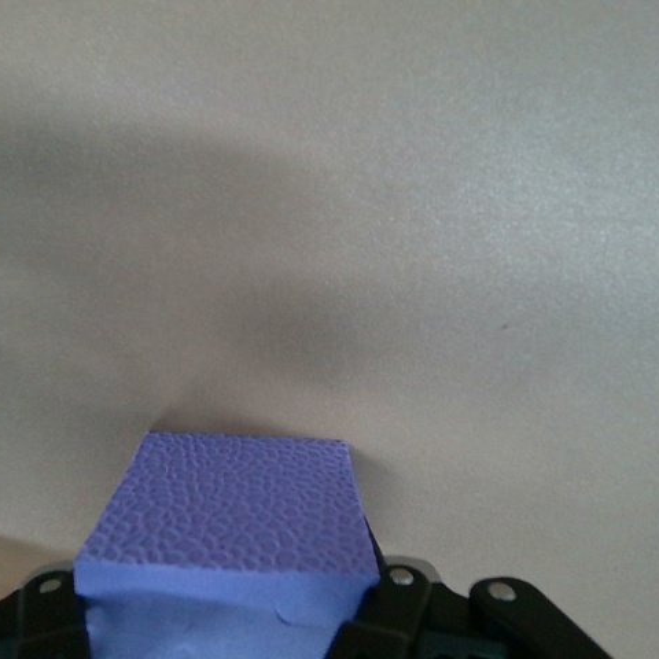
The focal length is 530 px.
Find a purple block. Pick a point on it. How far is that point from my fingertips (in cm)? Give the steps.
Where the fingertips would meet: pixel (238, 525), depth ≈ 16.4 cm
Purple block: pixel (223, 521), depth ≈ 11.5 cm
Ahead = object depth - fingertip depth = 11.5 - 16.4 = -4.9 cm
Right of the fingertips ≈ 0.0 cm
Down from the fingertips ≈ -1.9 cm
Distance = sqrt(ahead^2 + right^2 + down^2) = sqrt((-4.9)^2 + 0.0^2 + (-1.9)^2) = 5.3 cm
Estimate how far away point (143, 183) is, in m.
0.14
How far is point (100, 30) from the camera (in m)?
0.13
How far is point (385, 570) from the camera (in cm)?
11.4
